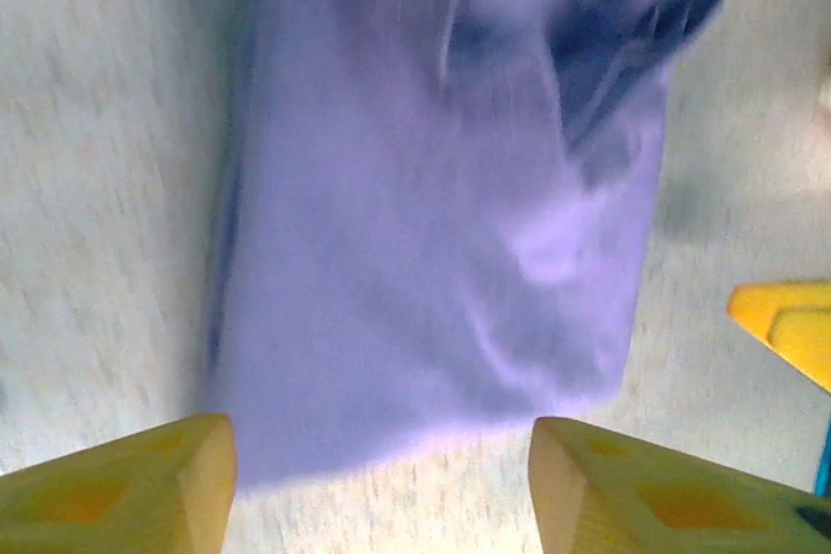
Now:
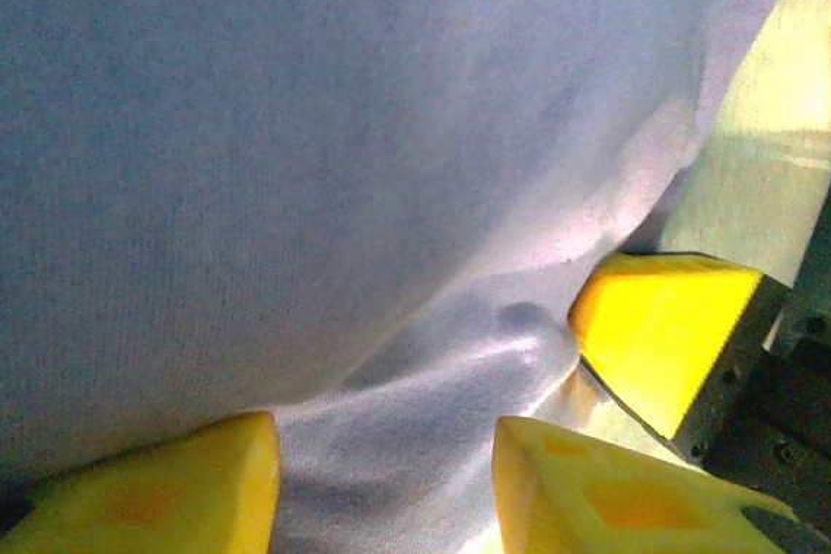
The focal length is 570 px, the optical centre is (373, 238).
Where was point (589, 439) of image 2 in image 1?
on the gripper
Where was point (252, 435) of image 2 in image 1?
on the gripper
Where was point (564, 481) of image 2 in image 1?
on the gripper
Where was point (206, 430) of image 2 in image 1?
on the gripper
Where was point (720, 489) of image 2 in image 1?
on the gripper
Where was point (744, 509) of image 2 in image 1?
on the gripper
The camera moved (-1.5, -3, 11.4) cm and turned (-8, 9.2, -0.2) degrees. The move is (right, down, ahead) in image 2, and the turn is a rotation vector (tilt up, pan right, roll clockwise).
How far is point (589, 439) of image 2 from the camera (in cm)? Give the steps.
In image 1: it moves with the camera, so can't triangulate
Depth: about 8.0 cm
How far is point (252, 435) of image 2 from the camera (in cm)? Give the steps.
In image 1: it moves with the camera, so can't triangulate
Depth: about 8.2 cm
